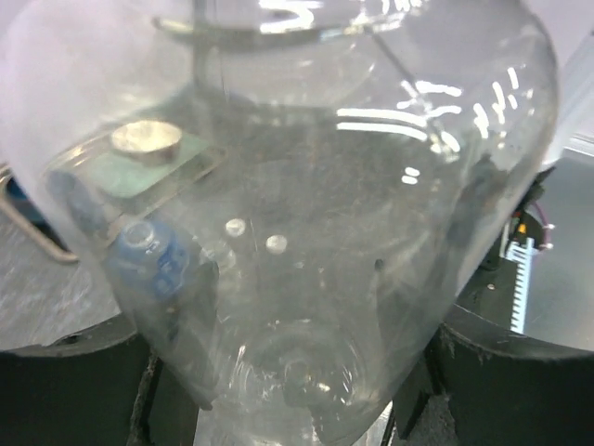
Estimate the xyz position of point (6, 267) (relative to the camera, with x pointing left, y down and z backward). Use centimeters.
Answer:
(41.9, 6.0, -50.8)

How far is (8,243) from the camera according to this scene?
20.87 inches

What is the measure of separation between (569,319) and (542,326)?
0.150ft

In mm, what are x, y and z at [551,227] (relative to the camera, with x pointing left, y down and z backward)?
(-410, 4, -590)

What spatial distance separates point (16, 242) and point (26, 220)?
1.34 inches

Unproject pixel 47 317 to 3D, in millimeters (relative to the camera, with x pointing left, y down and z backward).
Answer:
(333, 121, -471)

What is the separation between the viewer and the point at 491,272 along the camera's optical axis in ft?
1.767

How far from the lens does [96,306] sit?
1.584 feet

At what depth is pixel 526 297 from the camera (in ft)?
1.719

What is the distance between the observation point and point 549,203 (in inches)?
24.99

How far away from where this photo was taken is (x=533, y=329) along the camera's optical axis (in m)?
0.496

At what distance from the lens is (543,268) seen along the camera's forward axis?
55.5 cm

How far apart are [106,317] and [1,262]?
0.188 m

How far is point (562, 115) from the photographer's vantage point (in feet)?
1.346

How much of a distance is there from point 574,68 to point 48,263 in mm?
704

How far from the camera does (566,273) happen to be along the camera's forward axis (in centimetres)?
55.1

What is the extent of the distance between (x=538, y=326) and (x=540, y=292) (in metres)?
0.057
